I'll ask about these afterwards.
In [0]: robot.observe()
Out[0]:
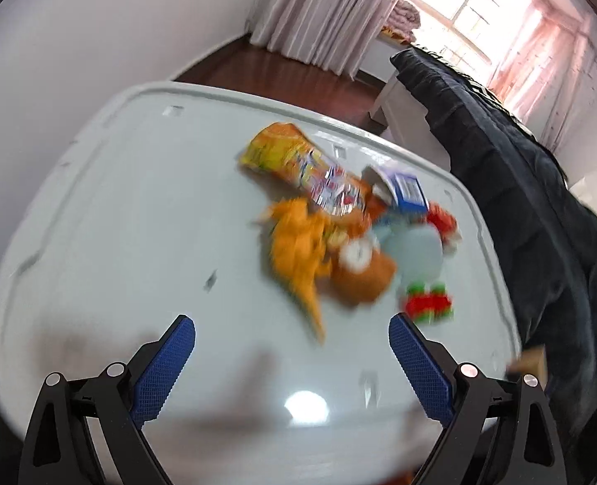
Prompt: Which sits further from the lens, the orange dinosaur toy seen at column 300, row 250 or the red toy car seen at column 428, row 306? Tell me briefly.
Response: The red toy car is further.

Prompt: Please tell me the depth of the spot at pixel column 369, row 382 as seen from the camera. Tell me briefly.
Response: 18.0 centimetres or so.

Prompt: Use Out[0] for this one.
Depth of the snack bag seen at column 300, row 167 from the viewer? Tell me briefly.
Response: Somewhere near 22.5 centimetres.

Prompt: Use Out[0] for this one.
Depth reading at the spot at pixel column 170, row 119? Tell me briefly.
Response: It's about 25.3 centimetres away.

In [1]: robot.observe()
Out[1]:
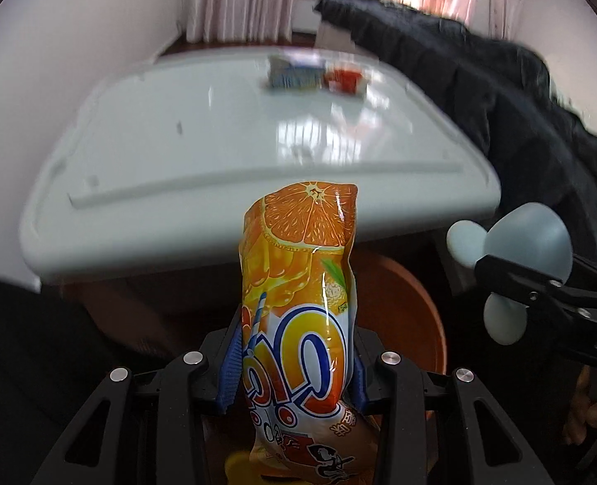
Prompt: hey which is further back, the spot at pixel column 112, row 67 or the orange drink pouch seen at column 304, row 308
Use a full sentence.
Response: The farther one is the spot at pixel column 112, row 67.

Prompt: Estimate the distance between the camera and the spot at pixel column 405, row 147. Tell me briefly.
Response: Approximately 30.1 centimetres.

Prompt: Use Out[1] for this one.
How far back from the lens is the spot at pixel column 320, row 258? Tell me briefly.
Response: I'd estimate 9.1 centimetres.

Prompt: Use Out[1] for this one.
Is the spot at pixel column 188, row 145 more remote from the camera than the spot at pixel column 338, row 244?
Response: Yes.

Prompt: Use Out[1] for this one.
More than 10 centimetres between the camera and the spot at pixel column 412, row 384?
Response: No.

